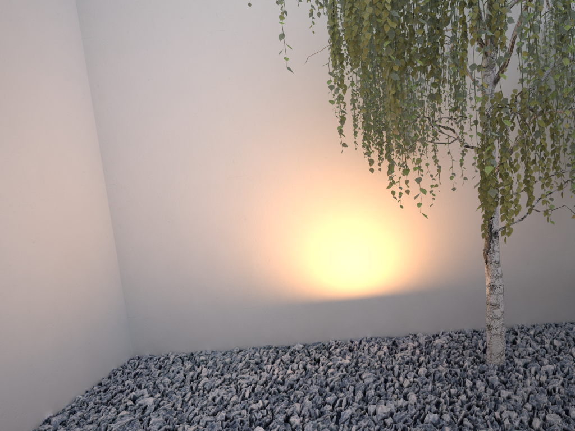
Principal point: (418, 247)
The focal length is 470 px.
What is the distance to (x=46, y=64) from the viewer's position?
254 centimetres

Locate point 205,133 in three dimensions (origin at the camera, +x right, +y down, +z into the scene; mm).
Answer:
(-1367, -715, 2969)

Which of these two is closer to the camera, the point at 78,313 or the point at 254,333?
the point at 78,313

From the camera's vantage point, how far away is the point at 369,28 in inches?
65.2

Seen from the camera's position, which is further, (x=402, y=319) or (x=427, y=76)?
(x=402, y=319)

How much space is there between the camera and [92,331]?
2.79 m

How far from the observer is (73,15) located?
278cm

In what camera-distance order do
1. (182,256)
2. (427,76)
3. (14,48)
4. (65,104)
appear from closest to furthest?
(427,76), (14,48), (65,104), (182,256)

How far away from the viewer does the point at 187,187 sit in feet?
9.91

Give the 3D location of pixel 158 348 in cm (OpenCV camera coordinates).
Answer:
(-176, 68, 319)

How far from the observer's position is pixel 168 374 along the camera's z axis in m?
2.87

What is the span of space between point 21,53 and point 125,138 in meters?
0.67

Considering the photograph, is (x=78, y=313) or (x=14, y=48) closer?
(x=14, y=48)

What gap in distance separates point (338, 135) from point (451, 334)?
1.52 meters

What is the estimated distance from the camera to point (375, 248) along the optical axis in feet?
10.3

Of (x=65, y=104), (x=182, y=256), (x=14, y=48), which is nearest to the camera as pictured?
(x=14, y=48)

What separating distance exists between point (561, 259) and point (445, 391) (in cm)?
131

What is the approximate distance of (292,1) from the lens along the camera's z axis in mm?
2862

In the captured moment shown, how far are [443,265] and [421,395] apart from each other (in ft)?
3.39

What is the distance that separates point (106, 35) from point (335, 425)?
2.68m

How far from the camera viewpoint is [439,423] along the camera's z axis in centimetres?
215

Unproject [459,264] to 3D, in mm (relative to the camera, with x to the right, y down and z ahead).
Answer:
(264, 113, 3196)

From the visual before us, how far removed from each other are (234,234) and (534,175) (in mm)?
1995
